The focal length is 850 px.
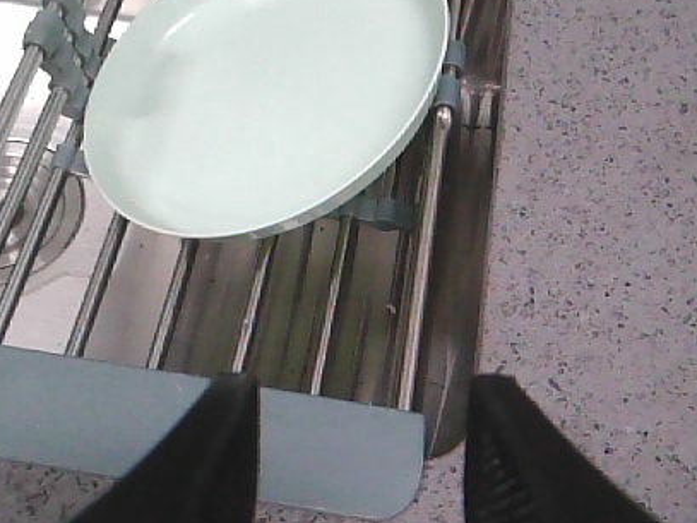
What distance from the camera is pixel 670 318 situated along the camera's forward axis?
0.995ft

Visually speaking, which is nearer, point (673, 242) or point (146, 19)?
point (673, 242)

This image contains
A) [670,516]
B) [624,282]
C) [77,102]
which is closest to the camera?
[670,516]

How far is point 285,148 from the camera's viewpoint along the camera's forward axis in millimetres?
388

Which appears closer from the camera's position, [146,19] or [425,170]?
[425,170]

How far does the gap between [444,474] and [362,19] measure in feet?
0.75

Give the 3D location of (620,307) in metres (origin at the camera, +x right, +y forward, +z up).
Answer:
(0.100, 0.306, -0.017)

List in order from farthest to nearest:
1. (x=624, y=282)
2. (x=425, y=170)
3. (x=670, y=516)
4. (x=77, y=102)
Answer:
(x=77, y=102) → (x=425, y=170) → (x=624, y=282) → (x=670, y=516)

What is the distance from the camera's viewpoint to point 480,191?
13.36 inches

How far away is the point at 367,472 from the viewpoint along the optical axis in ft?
0.91

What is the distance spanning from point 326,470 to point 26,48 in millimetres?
232

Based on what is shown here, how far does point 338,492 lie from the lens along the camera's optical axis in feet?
0.90

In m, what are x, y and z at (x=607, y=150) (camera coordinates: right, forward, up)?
(0.106, 0.337, 0.045)

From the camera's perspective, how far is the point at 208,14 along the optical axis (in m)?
0.44

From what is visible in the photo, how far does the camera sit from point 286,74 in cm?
41.2

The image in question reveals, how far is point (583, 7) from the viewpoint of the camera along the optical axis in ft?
1.22

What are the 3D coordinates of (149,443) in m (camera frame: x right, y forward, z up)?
(-0.064, 0.277, -0.059)

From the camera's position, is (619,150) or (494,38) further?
(494,38)

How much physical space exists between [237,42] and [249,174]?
8.7cm

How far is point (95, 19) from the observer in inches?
17.09

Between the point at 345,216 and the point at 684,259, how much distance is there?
15.1 centimetres

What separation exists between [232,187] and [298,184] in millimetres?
34

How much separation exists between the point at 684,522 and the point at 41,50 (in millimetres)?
316
